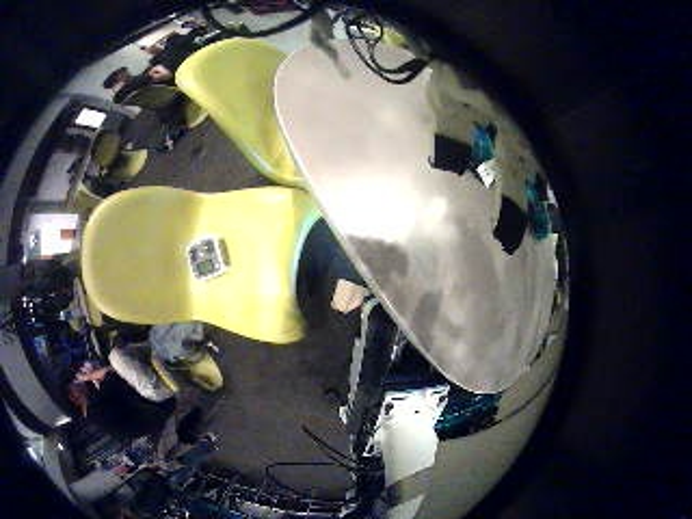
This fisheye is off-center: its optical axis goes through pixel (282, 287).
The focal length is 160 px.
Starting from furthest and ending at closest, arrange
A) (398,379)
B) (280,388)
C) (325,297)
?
(280,388) > (325,297) > (398,379)

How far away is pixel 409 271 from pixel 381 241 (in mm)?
39

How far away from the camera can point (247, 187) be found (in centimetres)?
99.6

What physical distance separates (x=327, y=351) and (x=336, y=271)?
1.684 feet

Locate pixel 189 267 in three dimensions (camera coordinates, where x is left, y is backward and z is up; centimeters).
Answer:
(36.8, -59.1, 8.3)

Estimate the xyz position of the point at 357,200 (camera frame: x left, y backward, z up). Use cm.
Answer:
(-7.1, -13.0, 8.1)

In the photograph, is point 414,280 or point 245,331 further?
point 245,331

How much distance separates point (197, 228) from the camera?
22.21 inches

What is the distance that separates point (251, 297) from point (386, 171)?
48.2 cm

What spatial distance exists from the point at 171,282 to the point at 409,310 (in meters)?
0.667

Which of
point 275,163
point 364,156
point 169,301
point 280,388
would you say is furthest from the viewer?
point 280,388

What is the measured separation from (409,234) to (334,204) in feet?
0.251

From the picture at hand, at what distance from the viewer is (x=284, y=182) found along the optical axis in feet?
1.376

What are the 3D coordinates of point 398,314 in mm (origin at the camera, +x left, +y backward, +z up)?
(-111, -131, -25)

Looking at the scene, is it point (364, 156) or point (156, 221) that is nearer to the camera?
point (364, 156)

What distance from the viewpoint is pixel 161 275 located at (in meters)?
0.493

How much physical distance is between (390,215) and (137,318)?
2.123 ft

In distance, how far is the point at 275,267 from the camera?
501 mm

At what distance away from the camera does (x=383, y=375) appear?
0.257 m

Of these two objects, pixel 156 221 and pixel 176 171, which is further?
pixel 176 171

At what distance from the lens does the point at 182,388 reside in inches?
31.96

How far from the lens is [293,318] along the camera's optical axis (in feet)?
1.719

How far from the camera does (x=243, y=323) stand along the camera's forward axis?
1.773 ft
